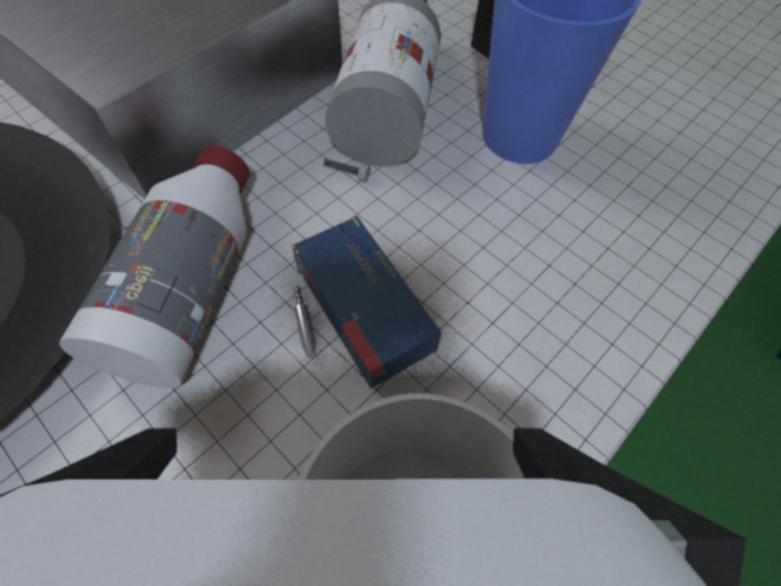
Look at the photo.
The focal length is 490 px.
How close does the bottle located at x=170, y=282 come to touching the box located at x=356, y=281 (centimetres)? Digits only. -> 2.8
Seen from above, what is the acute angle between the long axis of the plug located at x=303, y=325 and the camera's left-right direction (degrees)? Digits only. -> 74
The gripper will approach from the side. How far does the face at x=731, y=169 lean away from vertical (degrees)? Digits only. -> 90
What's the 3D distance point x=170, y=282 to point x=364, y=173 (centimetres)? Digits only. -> 14.2
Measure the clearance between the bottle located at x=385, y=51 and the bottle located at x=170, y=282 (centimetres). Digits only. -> 5.6
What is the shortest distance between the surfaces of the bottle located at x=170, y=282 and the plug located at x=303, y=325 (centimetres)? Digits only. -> 3.5
